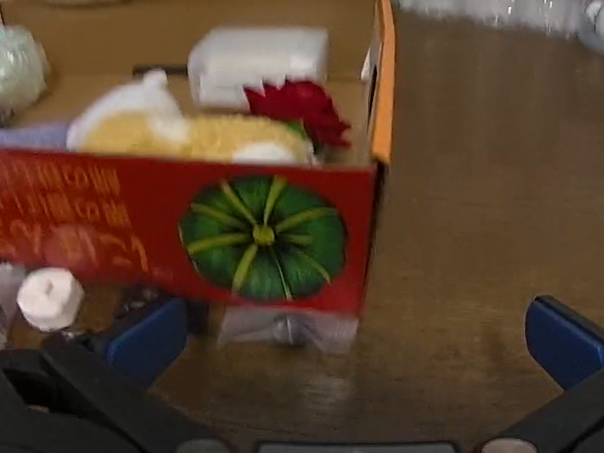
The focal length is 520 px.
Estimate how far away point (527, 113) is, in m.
0.366
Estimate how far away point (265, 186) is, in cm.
16.3
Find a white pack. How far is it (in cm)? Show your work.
Location: (259, 56)
Edges: (187, 70), (326, 67)
Size in the image = √((326 - 187)² + (70 - 67)²) = 139 px
Physical size ≈ 8.8 cm
Distance from the camera = focal length · physical size / size in the image = 520 · 8.8 / 139 = 32.9 cm
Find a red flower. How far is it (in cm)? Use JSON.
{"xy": [298, 109], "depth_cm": 24.9}
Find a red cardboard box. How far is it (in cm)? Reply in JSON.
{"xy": [76, 204], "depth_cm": 17.1}
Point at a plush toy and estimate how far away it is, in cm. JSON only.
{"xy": [189, 126], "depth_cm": 20.5}
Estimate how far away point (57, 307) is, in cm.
17.8
